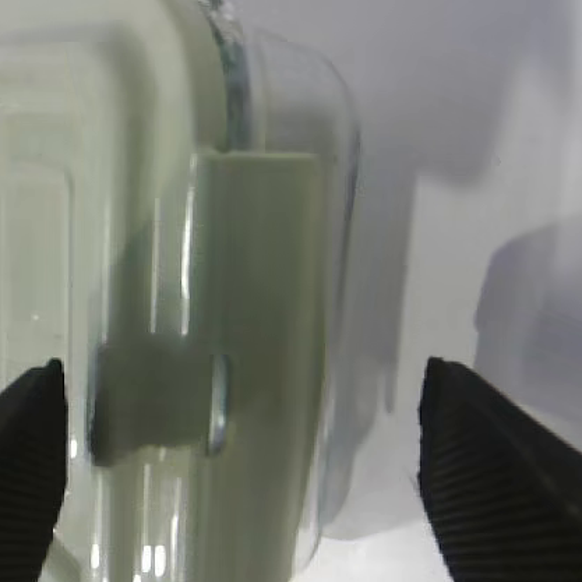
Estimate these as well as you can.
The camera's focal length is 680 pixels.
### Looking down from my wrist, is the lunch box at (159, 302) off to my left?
yep

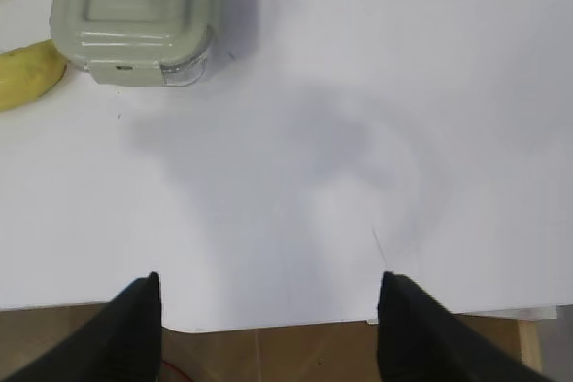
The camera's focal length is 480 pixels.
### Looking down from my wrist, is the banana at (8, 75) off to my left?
yep

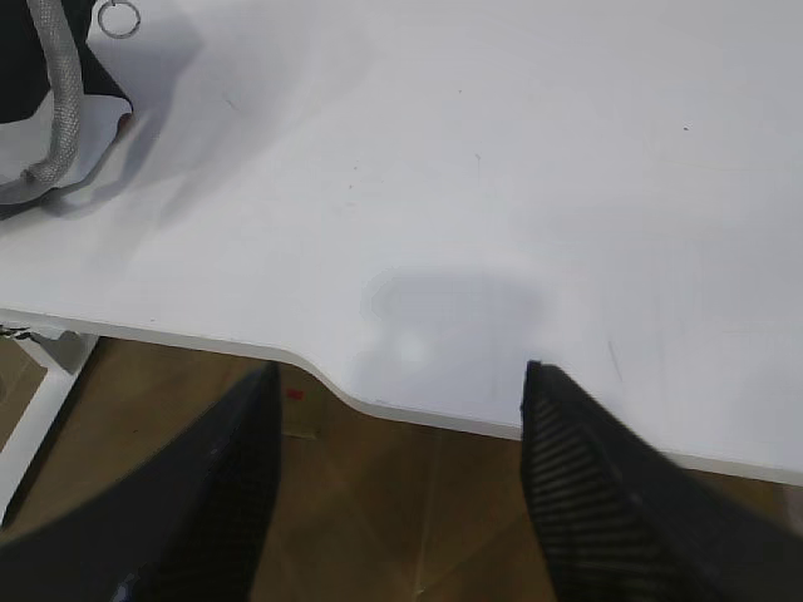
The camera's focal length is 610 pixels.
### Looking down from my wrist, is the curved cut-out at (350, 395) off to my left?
yep

